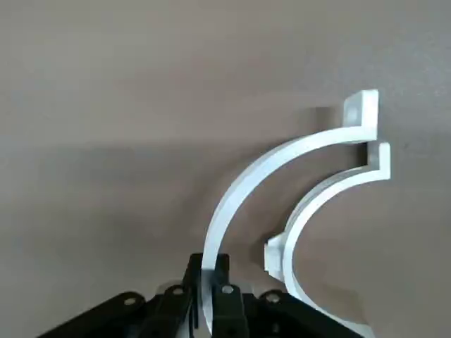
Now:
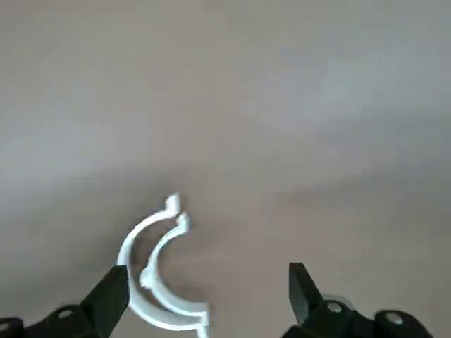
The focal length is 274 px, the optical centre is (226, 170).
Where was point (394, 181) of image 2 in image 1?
out of view
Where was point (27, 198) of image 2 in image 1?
[82, 38]
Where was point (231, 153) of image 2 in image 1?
out of view
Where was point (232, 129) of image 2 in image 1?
out of view
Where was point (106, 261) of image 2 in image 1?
[208, 196]
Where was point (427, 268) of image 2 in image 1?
out of view
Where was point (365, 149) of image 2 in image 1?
out of view
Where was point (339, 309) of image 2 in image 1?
on the gripper
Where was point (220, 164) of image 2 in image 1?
out of view
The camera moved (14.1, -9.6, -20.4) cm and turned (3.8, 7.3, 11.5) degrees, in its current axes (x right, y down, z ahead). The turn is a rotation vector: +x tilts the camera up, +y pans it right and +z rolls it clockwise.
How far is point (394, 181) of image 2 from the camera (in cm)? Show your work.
Same point in image 1: out of view, so can't triangulate
Depth ≈ 38.2 cm
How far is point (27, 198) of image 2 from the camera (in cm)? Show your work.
Same point in image 1: (82, 38)
Lens distortion: small
With the camera's turn undone = (82, 38) rotated by (-3.8, -7.3, -11.5) degrees = (15, 86)
Shift in y = 86 − 198 = -112 px
Pixels from centre = 86 − 170 = -84 px
Depth = (focal length × move down − pixels from centre × move ahead) ÷ shift = (274 × (-9.6) − (-84) × (-20.4)) ÷ (-112) = (-2630.4 − 1713.6) ÷ (-112) = -4344 ÷ (-112) = 38.8 cm
